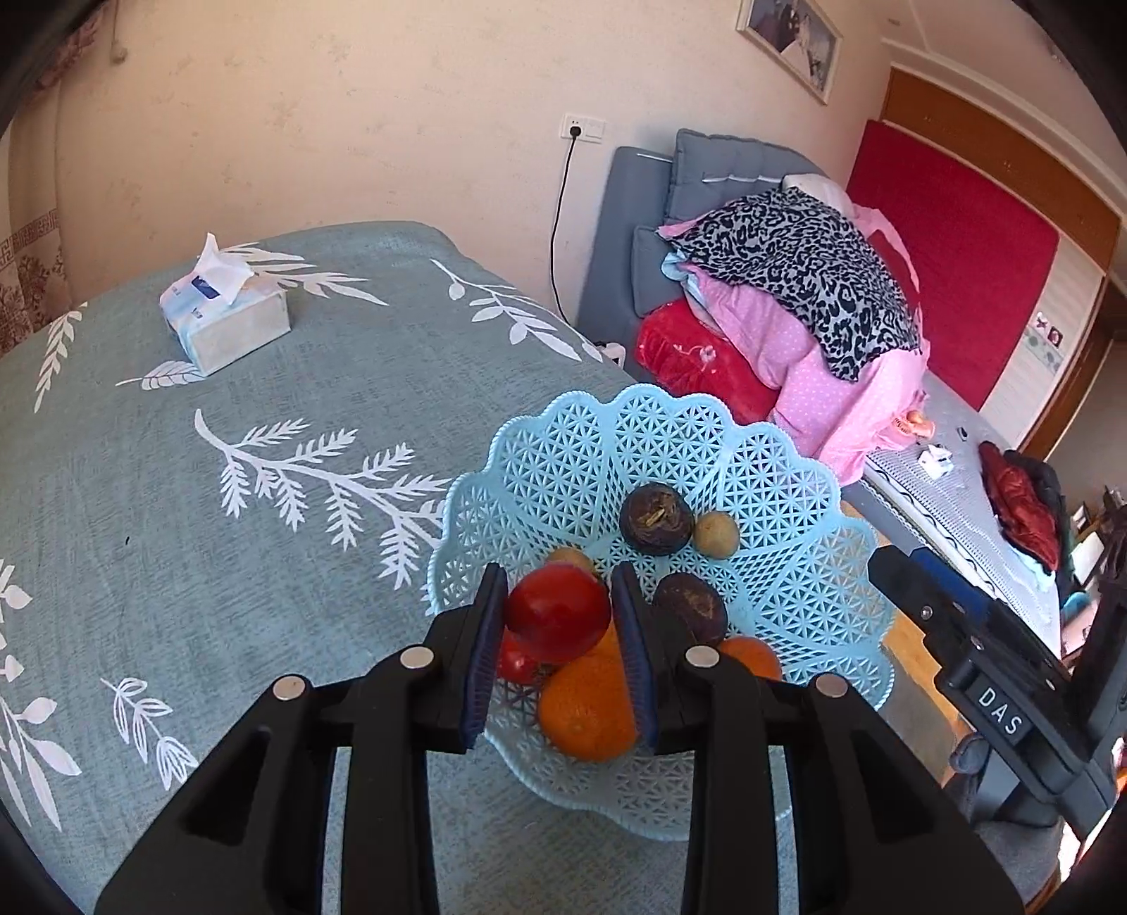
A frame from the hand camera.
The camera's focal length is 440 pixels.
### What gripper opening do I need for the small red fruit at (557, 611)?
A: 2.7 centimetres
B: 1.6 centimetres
A: 2.7 centimetres

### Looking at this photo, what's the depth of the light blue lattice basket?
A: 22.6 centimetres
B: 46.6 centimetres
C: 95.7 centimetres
A: 22.6 centimetres

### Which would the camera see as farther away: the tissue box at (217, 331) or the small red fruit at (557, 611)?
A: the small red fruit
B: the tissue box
B: the tissue box

